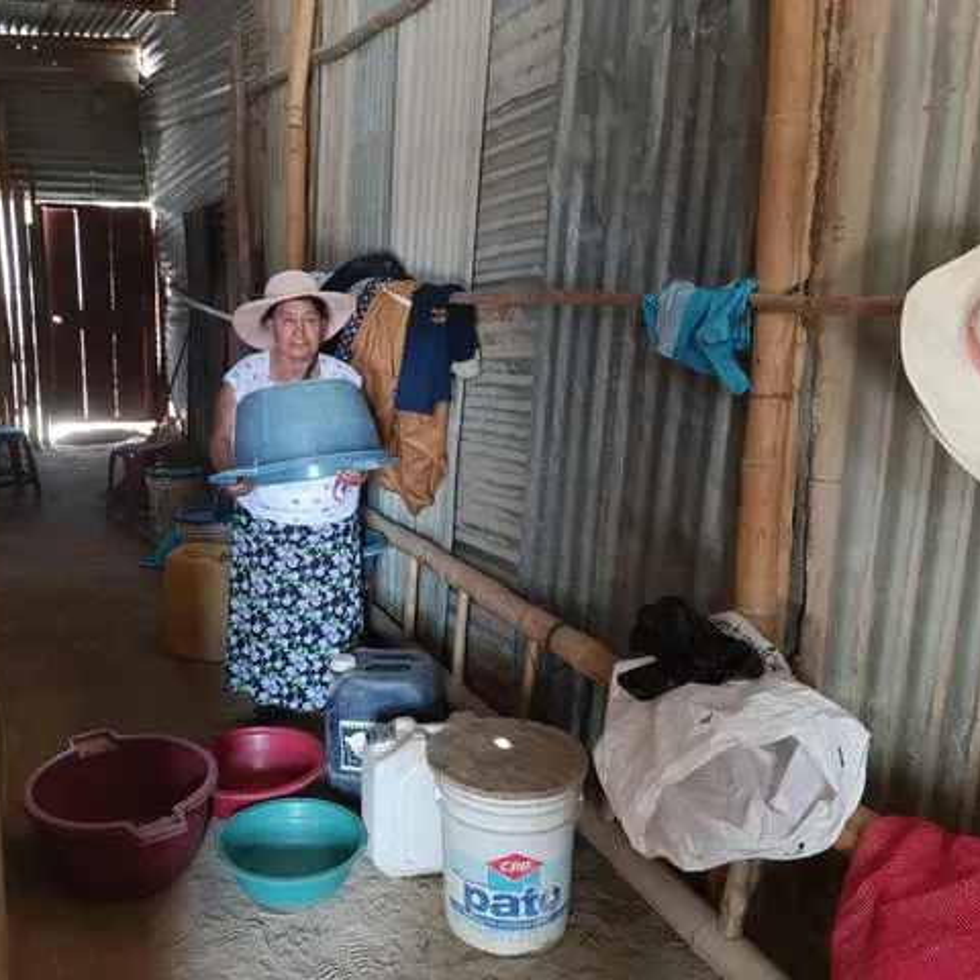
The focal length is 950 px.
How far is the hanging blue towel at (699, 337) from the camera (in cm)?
202.5
